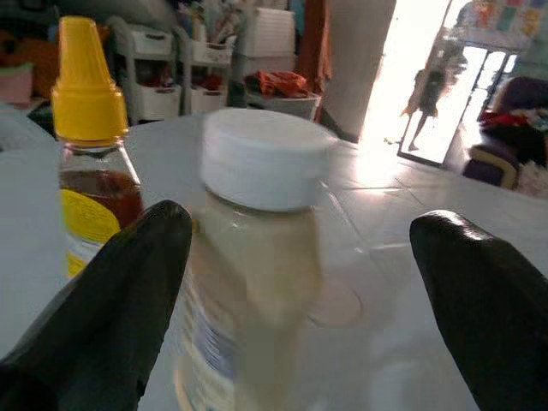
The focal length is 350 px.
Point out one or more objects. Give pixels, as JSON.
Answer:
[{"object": "white-capped clear jar", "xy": [253, 257]}]

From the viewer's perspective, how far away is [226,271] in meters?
0.105

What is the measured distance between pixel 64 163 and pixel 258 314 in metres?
0.121

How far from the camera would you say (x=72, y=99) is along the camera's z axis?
151mm

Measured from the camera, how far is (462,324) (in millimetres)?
77

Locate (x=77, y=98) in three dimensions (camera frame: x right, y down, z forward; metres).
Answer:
(-0.086, -0.045, 0.151)

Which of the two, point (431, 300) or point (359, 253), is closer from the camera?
point (431, 300)

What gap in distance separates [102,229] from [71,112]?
5.8 centimetres

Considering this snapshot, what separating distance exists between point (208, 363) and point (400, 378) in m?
0.124

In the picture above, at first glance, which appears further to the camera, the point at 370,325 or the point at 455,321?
the point at 370,325

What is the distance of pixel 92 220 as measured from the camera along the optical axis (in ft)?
0.567

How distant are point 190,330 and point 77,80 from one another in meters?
0.116

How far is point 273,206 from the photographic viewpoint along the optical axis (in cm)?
9.4

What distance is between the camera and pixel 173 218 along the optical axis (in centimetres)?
8.9

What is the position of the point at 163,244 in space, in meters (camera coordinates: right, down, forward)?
(-0.025, 0.010, 0.079)

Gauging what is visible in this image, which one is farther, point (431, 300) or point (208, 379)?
point (208, 379)

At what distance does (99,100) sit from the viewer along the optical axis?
156mm

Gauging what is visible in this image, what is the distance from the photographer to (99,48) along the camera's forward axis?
15.6cm
